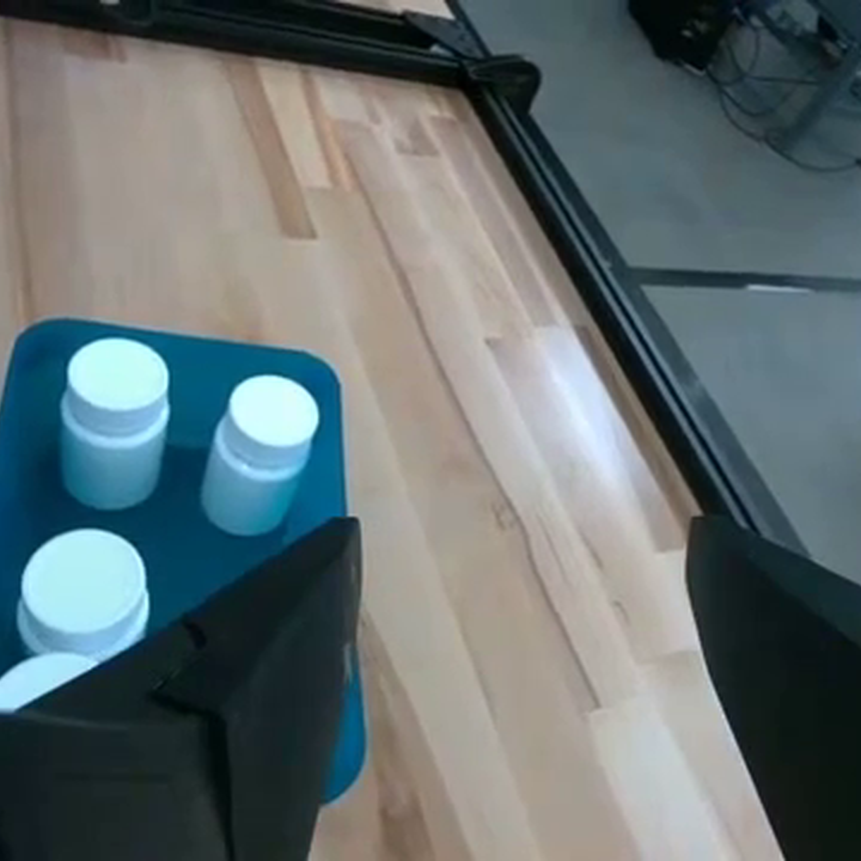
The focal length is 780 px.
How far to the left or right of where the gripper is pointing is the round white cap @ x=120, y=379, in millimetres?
left 141 millimetres

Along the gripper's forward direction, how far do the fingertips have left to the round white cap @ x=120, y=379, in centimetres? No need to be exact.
18 centimetres

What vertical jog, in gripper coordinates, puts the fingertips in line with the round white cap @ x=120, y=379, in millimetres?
down 30 millimetres

